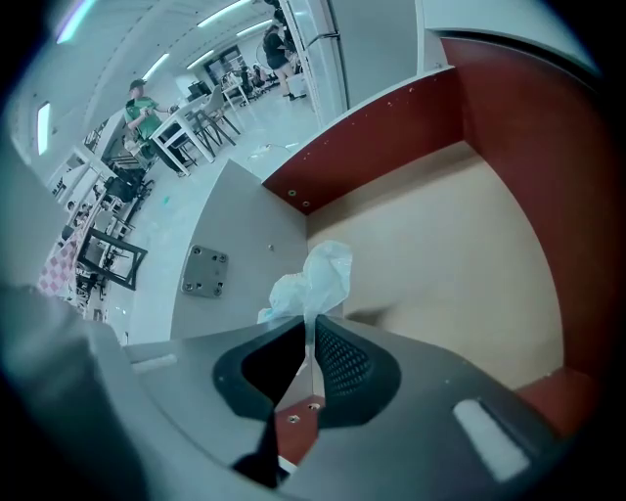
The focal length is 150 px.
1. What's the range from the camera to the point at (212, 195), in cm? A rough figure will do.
13 centimeters
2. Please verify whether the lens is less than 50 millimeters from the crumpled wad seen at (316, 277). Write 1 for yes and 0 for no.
0
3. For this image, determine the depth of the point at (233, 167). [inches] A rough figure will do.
6 inches
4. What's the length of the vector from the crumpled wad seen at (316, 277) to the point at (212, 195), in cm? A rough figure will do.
13 centimeters
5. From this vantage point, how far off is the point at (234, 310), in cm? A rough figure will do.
11 centimeters
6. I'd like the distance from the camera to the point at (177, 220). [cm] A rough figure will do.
119 centimeters
